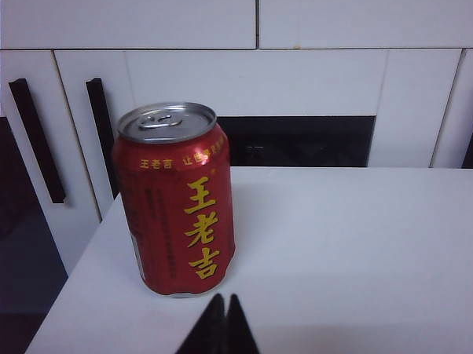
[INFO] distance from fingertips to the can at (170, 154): 97 mm.
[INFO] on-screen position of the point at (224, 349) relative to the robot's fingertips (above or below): Below.
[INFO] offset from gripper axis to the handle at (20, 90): Left by 230 mm, then down by 41 mm.
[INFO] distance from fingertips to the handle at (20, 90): 359 mm.
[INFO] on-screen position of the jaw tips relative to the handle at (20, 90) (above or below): Below.
